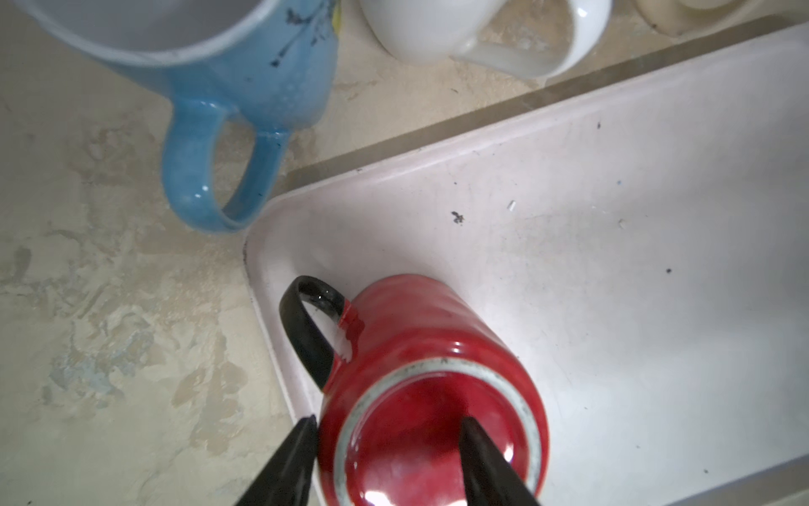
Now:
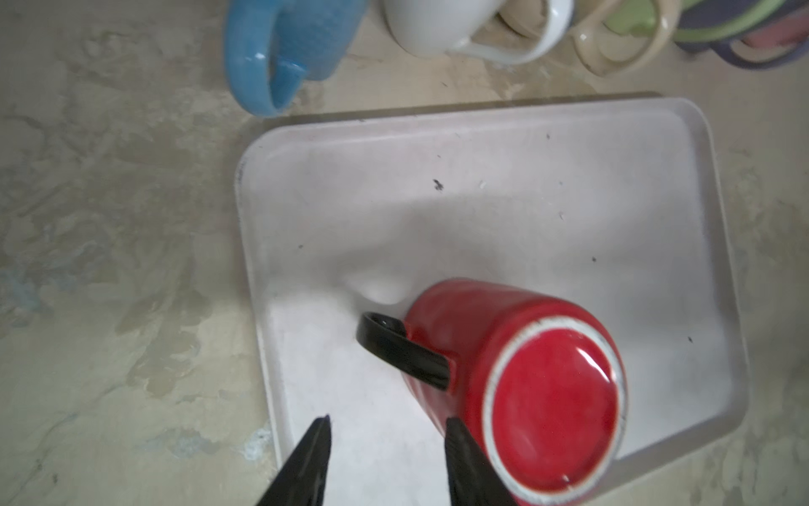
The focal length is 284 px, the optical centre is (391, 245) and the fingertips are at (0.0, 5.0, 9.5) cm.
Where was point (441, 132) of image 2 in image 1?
[456, 154]
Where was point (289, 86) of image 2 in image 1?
[273, 156]
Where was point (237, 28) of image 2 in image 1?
[178, 162]
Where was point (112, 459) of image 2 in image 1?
[193, 503]
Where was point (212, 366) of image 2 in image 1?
[257, 426]
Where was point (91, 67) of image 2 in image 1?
[99, 169]
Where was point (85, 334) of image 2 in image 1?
[150, 408]
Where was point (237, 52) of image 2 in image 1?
[183, 189]
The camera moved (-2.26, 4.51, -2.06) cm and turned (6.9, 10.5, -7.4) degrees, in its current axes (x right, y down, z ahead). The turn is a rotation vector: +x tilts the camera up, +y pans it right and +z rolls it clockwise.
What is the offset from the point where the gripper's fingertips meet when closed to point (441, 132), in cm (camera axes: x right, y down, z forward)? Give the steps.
In image 1: (456, 154)
Lens distortion: small
Corrected for the turn = (456, 154) rotated by (-6.9, -10.5, 7.4) degrees = (410, 198)
Shift in y = 198 - 132 = 66 px
Pixels from centre = 198 - 245 = -47 px
Depth = (focal length * move down - pixels from centre * move ahead) / shift = (284 * 4.51 - (-47) * (-2.06)) / 66 = (1280.84 - 96.82) / 66 = 1184.02 / 66 = 17.9 cm
Right of the camera ~ 3.2 cm
Down from the camera ~ -6.7 cm
From the fingertips = (right, down, depth) - fingertips = (3.2, -6.7, 17.9) - (0.0, 5.0, 9.5) = (3.2, -11.7, 8.4) cm
Would closing now pinch that exact spot? no
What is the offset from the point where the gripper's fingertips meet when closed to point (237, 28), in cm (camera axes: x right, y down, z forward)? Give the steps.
In image 1: (178, 162)
Lens distortion: small
Corrected for the turn = (178, 162) rotated by (-6.9, -10.5, 7.4) degrees = (106, 154)
Shift in x = 106 - 237 = -131 px
Pixels from centre = 106 - 391 = -285 px
Depth = (focal length * move right - pixels from centre * move ahead) / shift = (284 * (-2.26) - (-285) * (-2.06)) / (-131) = (-641.84 - 587.1) / (-131) = -1228.94 / (-131) = 9.4 cm
Right of the camera ~ -5.1 cm
Down from the camera ~ -6.8 cm
From the fingertips = (right, down, depth) - fingertips = (-5.1, -6.8, 9.4) - (0.0, 5.0, 9.5) = (-5.1, -11.8, -0.1) cm
Would closing now pinch that exact spot? no
